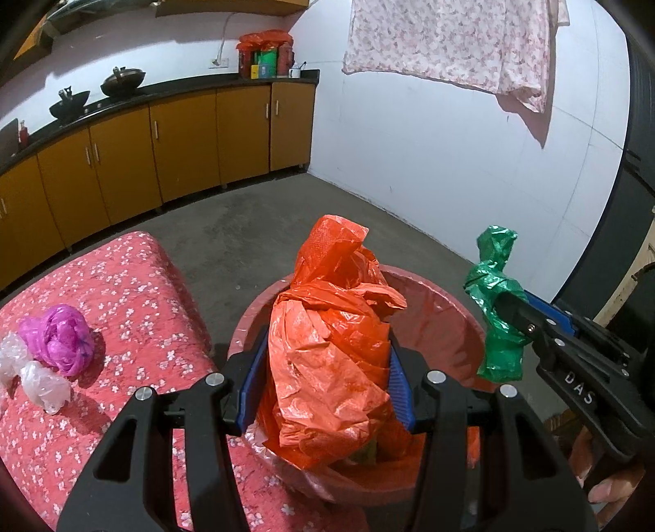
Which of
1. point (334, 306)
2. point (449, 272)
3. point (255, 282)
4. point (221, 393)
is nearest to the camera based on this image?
point (221, 393)

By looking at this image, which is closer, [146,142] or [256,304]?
[256,304]

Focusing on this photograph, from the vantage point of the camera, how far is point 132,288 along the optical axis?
0.25 metres

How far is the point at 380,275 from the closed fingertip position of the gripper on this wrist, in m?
0.04

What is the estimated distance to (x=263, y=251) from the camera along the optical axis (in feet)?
3.72

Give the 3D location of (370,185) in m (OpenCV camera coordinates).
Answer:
(0.277, -0.509, 1.539)

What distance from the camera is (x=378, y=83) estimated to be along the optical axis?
115.2 cm

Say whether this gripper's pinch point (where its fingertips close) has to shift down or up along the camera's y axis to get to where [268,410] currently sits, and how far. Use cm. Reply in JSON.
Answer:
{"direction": "down", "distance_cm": 2.5}

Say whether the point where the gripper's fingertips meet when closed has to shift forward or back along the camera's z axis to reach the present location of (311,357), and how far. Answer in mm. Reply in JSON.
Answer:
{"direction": "back", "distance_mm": 44}

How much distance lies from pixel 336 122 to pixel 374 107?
1.132ft

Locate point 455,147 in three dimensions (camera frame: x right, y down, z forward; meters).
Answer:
(0.626, -0.572, 1.013)

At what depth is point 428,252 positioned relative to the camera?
123.3 cm

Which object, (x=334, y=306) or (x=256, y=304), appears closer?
(x=334, y=306)

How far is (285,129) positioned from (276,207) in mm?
626

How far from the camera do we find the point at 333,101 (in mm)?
1461

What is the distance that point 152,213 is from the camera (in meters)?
1.34

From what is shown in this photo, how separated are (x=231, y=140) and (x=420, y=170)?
3.795ft

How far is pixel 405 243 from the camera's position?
127.5 cm

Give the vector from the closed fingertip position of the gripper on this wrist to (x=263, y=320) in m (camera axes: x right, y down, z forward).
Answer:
(-0.065, 0.022, 0.120)

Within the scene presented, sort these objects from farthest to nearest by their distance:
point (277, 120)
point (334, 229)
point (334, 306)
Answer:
point (277, 120) > point (334, 229) > point (334, 306)

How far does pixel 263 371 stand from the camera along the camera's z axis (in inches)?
3.61

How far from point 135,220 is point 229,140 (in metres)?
0.80

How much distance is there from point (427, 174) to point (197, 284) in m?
1.23

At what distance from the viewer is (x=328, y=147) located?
1.68 m

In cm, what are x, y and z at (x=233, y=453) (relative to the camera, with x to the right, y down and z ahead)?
(-6.9, 13.8, 13.8)

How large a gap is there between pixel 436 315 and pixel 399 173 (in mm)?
1224
